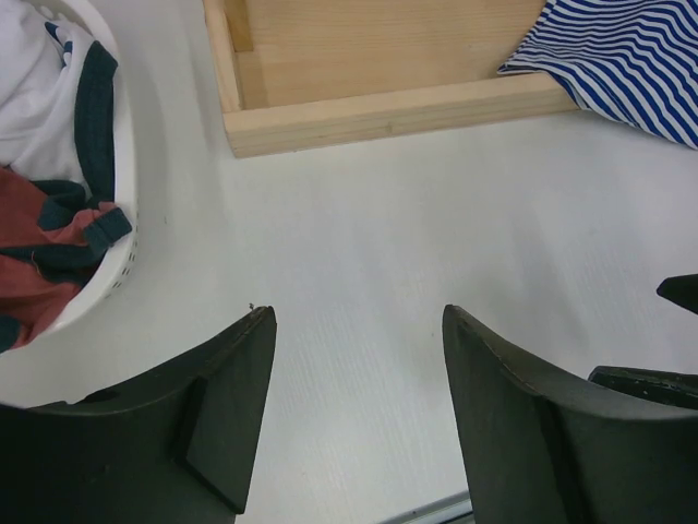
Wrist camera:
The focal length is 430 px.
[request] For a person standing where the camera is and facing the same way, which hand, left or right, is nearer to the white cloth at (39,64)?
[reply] left
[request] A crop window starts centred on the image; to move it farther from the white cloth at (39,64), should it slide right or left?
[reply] right
